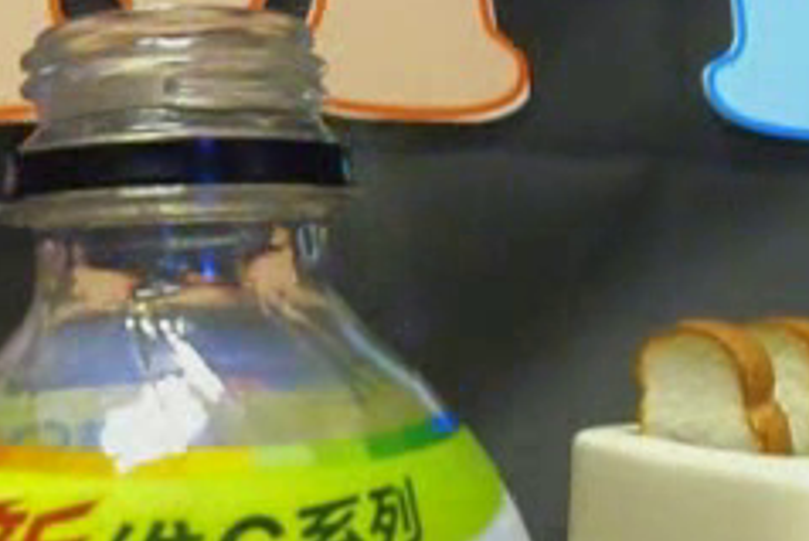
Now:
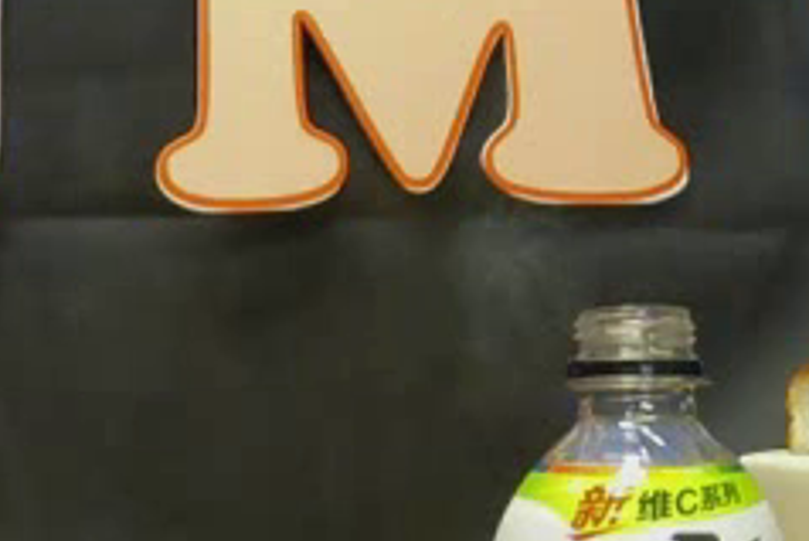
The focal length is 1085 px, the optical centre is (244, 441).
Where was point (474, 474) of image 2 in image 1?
hidden
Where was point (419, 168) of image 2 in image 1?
hidden
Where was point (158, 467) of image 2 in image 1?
out of view
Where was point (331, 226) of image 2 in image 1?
hidden
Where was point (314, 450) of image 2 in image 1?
hidden
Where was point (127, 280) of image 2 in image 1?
out of view
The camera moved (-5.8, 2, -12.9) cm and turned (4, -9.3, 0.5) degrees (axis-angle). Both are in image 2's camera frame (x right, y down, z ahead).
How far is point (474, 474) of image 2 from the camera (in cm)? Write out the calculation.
Same point in image 1: hidden, so can't triangulate
Estimated depth ~ 79.6 cm
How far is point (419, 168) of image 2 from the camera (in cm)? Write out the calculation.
Same point in image 1: hidden, so can't triangulate
Estimated depth ~ 76.2 cm
